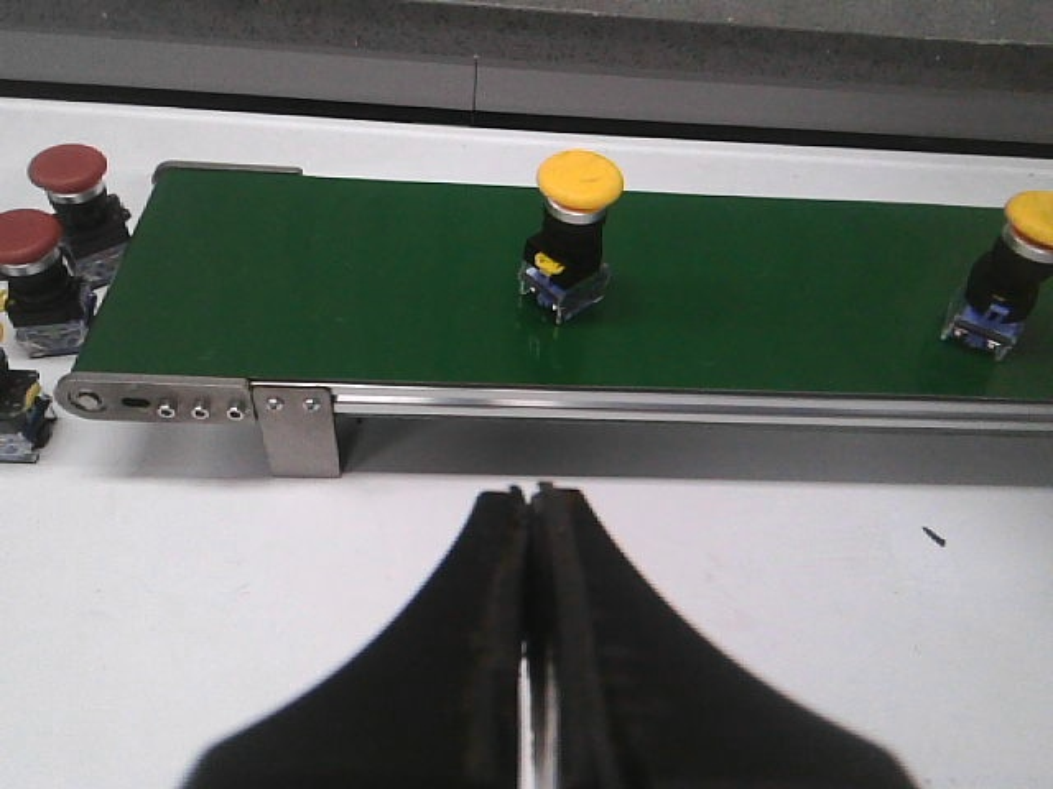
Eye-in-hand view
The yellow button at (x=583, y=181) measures 3.7 cm across.
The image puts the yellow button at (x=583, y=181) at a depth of 35.2 cm.
